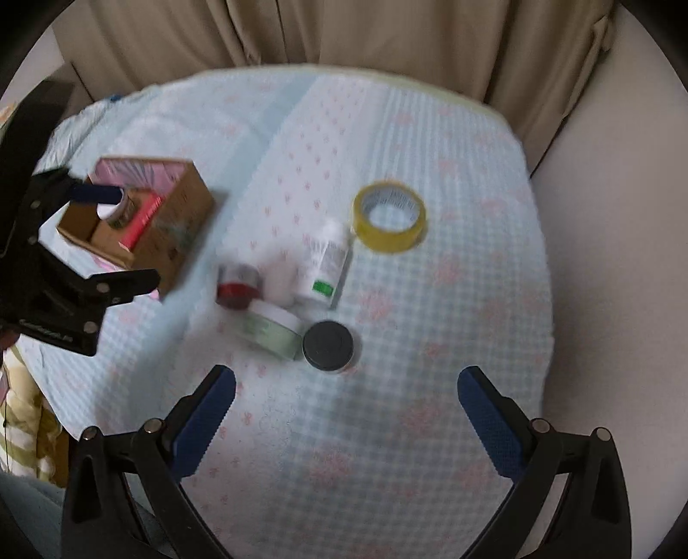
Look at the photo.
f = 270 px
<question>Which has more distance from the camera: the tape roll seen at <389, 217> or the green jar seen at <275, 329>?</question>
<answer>The tape roll</answer>
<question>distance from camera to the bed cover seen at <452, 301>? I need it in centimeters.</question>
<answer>Around 32.7 cm</answer>
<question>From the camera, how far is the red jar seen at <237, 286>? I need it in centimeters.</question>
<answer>Around 29.1 cm</answer>
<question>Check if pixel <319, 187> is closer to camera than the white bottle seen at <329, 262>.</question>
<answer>No</answer>
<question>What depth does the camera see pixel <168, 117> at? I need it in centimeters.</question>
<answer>Around 47.5 cm</answer>
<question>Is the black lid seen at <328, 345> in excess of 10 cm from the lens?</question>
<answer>Yes</answer>
